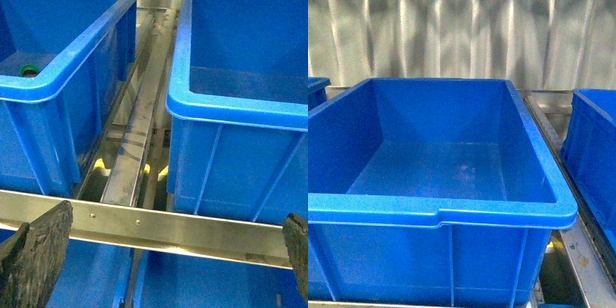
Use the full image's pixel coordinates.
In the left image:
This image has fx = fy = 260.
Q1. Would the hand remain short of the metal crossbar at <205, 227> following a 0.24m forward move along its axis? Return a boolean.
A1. false

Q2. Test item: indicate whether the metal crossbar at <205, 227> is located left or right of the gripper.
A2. right

